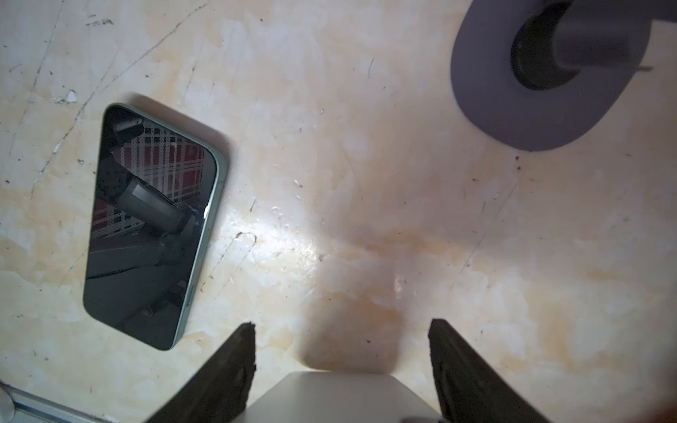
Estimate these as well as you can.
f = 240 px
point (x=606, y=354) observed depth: 14.8 centimetres
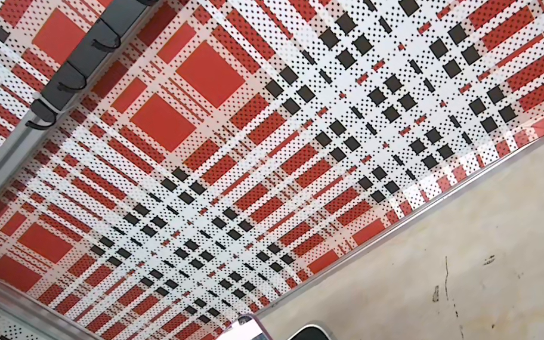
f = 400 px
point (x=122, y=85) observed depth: 67.5 centimetres
